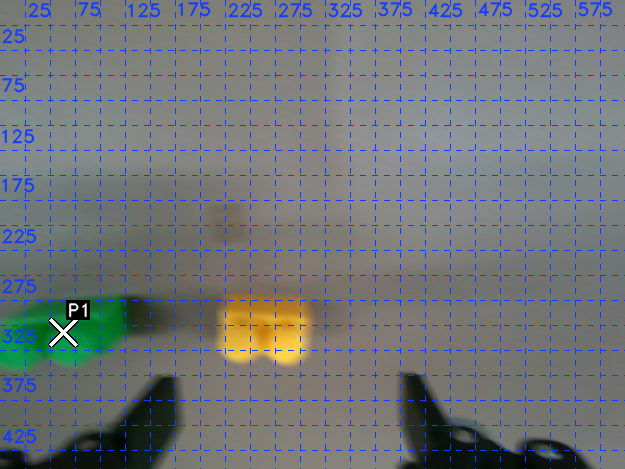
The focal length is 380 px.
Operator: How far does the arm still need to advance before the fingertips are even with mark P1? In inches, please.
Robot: 3.2
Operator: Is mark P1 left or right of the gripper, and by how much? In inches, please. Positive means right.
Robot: -6.1
